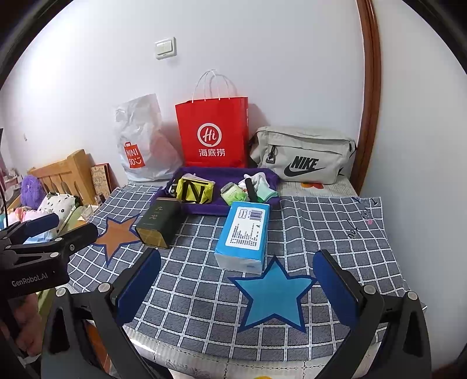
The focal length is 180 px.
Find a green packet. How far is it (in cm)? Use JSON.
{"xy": [232, 195], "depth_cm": 49.5}
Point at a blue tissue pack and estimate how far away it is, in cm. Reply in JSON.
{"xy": [244, 235], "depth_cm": 34.7}
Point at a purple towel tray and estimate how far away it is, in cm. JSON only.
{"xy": [201, 208], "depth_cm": 46.5}
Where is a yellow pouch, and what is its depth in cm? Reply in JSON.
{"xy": [194, 191], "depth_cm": 51.3}
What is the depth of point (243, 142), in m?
0.576
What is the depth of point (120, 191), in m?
0.593
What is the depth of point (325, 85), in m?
0.521
